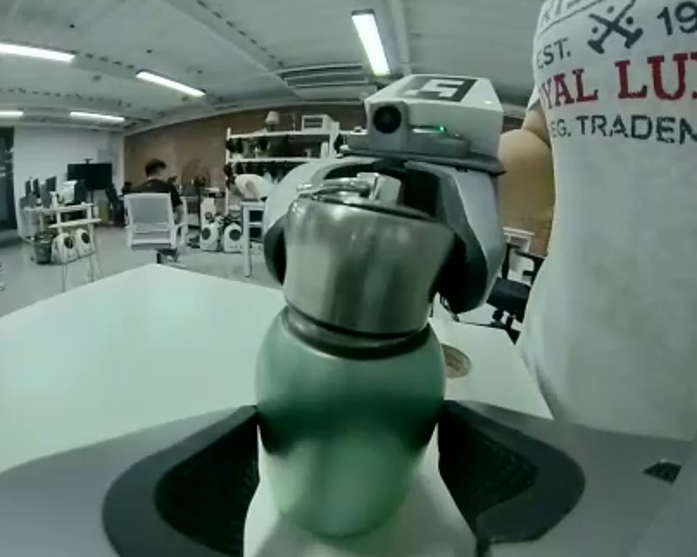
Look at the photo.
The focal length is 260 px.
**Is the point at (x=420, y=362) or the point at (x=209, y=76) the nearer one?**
The nearer one is the point at (x=420, y=362).

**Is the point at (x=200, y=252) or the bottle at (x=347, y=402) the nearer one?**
The nearer one is the bottle at (x=347, y=402).

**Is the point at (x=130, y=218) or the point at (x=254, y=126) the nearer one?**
The nearer one is the point at (x=130, y=218).

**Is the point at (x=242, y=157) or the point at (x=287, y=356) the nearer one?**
The nearer one is the point at (x=287, y=356).

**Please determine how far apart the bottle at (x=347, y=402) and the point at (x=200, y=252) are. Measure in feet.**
12.9 ft

